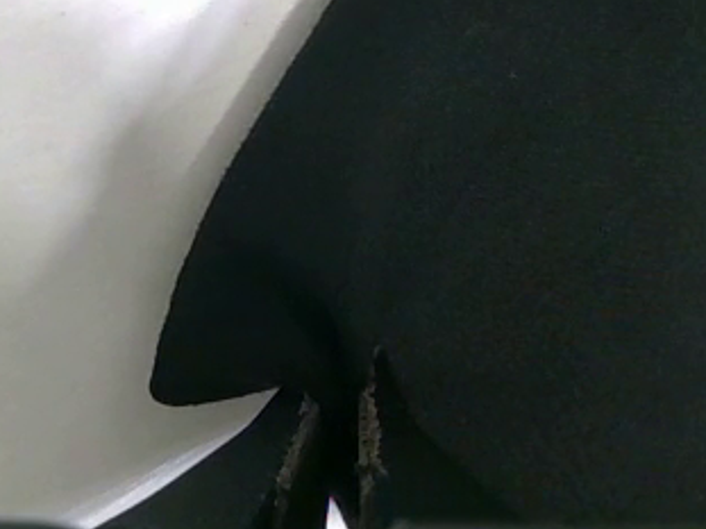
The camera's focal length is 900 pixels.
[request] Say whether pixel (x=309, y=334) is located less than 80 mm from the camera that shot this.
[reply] no
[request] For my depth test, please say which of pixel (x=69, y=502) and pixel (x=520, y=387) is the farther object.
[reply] The farther one is pixel (x=520, y=387).
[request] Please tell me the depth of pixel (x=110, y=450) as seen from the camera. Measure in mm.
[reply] Maybe 133 mm.
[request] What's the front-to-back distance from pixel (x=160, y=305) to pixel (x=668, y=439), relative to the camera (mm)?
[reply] Something like 70 mm.
